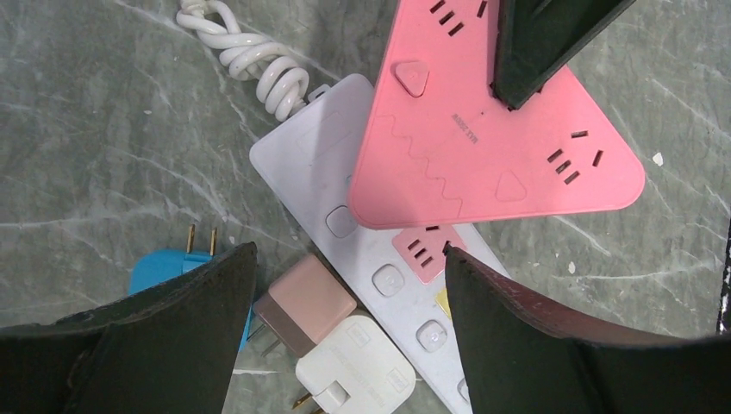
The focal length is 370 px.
Prompt: Would moving the gripper left in the camera's view bring it closer to the blue plug?
Response: yes

Prompt: If this photo were flipped upside down, would the white charger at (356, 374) appear below the pink power strip?
Response: no

Prompt: If the blue plug and the white charger were packed in a box in reverse order from how the photo shows them, which side would the blue plug be on, right or left?
Response: right

Prompt: A scan reads the image's pixels row by row starting from the top. Which does it reach first, the adapter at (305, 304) or the white charger?
Response: the adapter

Prompt: If the pink power strip were pushed directly away from the adapter, would it move to the right or left in the image?
Response: right

Prompt: To shift a digital zoom from framing the adapter to framing the pink power strip, which horizontal direction must the view pan in the image, left or right?
Response: right

